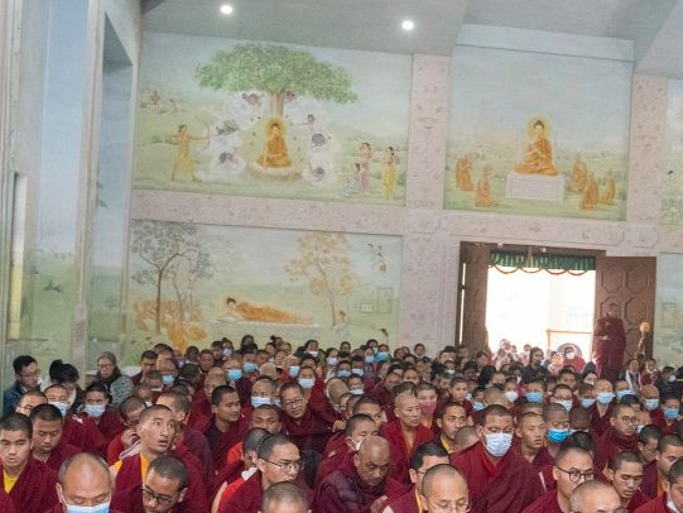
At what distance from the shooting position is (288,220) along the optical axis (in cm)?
1769

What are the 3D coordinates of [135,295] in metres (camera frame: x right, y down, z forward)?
(-3.53, 0.68, 17.56)

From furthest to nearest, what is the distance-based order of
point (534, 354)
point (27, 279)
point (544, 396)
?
point (534, 354), point (27, 279), point (544, 396)

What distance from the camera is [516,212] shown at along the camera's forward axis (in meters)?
18.1

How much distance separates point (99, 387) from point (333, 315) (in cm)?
961

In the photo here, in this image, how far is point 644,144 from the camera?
1813 cm

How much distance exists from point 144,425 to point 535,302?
19765mm

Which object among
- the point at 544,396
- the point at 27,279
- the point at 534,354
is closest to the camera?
the point at 544,396

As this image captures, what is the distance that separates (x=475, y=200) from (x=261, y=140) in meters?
3.98

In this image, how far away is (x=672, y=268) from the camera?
18167 mm

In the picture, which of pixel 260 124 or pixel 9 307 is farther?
pixel 260 124

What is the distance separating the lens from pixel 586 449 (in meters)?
6.05

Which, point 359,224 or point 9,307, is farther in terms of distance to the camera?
point 359,224

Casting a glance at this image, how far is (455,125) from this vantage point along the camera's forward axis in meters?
18.1

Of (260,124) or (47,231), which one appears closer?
(47,231)

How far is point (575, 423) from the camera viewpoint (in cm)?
812

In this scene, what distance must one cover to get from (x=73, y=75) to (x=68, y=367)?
12.3 ft

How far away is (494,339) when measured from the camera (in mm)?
24349

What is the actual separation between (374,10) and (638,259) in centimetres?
629

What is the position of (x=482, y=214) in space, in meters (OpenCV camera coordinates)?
(2.59, -0.78, 17.94)

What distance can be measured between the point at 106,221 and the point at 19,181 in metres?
5.12

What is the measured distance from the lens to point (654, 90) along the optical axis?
1815 centimetres

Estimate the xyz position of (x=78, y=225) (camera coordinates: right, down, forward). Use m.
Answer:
(-3.05, -0.35, 12.00)
